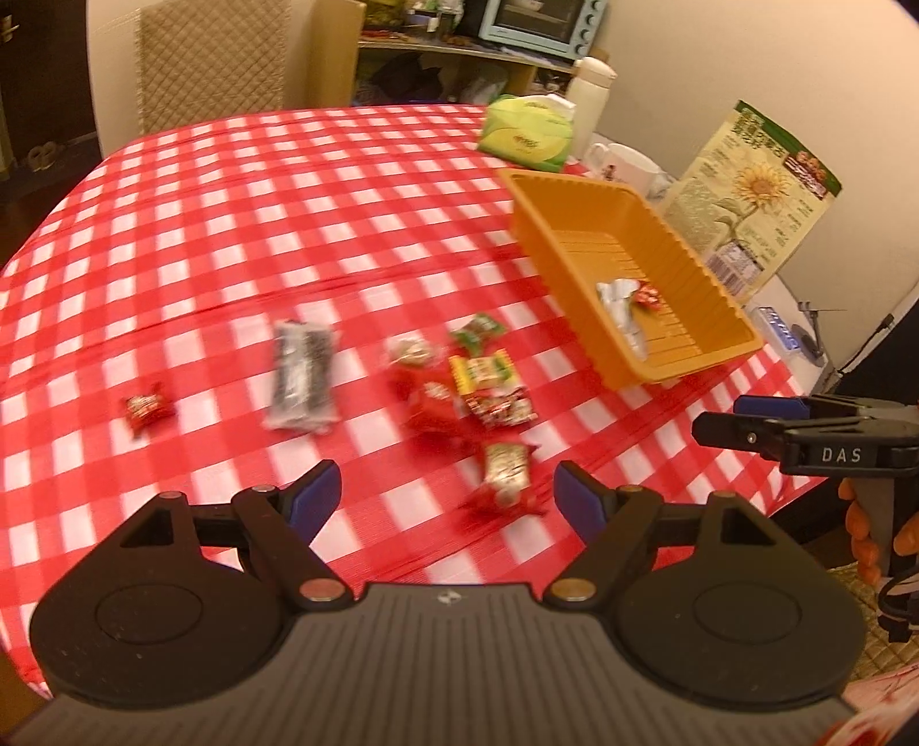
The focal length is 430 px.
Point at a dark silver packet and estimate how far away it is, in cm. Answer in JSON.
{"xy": [302, 376], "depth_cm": 27.0}
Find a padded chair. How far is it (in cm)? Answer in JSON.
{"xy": [213, 63], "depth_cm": 80.3}
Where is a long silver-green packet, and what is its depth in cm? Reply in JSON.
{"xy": [618, 302], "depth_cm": 39.3}
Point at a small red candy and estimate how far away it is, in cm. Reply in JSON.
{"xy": [648, 296], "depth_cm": 43.0}
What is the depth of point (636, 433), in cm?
32.5
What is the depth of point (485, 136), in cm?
57.3
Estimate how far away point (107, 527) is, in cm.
18.9
